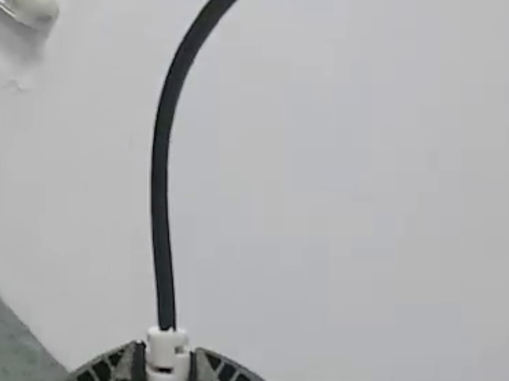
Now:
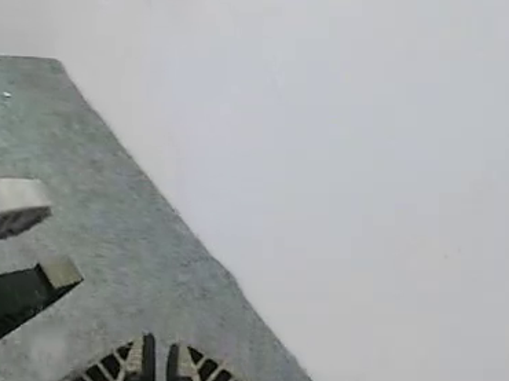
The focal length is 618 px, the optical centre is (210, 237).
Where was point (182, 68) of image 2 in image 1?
[28, 167]
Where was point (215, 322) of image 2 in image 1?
out of view
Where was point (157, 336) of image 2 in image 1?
out of view
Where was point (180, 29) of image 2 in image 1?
[25, 128]
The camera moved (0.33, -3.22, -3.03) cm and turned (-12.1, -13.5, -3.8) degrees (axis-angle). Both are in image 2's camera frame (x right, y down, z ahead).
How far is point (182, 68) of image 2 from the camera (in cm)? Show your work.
In image 1: (28, 167)
Lens distortion: small
Without the rotation = (28, 167) rotated by (12.1, 13.5, 3.8) degrees = (183, 27)
Disparity in y = 27 − 68 = -41 px
Pixels from centre = 27 − 237 = -210 px
Depth = (focal length × move down − pixels from centre × move ahead) / disparity = (618 × (-3.22) − (-210) × (-3.03)) / (-41) = (-1989.96 − 636.3) / (-41) = -2626.26 / (-41) = 64.1 cm
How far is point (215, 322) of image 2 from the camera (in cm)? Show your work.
In image 1: out of view, so can't triangulate
Estimated depth ≈ 57.0 cm
